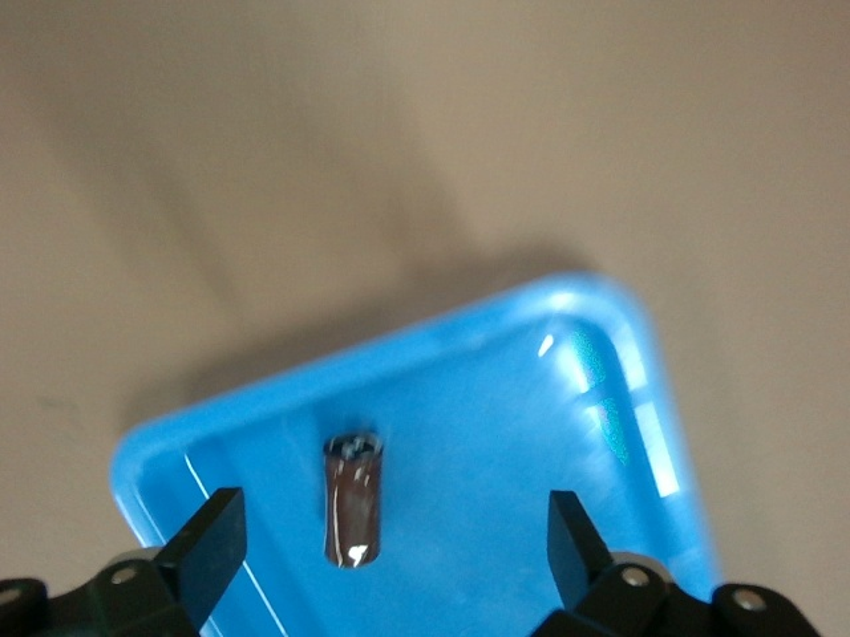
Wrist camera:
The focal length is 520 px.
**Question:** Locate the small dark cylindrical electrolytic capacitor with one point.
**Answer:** (353,500)

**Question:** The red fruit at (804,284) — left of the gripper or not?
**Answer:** I can't tell, because I don't see any red fruit.

